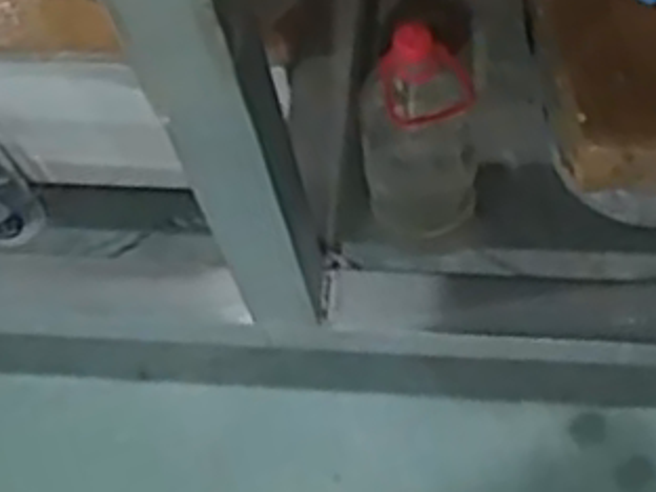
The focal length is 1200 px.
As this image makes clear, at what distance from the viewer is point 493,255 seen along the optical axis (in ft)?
3.869

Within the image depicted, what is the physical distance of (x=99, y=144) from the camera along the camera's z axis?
3.851ft

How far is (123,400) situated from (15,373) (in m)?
0.114

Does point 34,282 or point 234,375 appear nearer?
point 34,282

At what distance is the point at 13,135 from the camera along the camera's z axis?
1181mm

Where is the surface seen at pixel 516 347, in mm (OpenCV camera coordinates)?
(140, 76, 896)

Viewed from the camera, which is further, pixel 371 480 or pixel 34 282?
pixel 371 480

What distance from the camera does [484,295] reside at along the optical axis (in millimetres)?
893

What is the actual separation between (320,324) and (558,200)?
0.398 m

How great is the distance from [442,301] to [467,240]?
305 millimetres

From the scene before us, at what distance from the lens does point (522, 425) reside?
110.9 centimetres

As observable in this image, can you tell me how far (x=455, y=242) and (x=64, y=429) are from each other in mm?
408

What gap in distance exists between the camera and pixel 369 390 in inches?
44.81

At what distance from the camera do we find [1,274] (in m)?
0.932

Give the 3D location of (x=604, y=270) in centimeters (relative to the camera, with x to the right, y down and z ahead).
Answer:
(26.7, 2.4, 114.8)

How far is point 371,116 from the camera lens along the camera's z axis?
1.061 m

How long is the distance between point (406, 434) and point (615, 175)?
317mm

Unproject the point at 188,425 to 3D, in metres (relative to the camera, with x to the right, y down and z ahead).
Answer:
(-0.127, 0.164, 1.138)

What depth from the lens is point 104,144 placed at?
1.173 metres

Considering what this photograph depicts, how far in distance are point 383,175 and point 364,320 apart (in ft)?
0.673
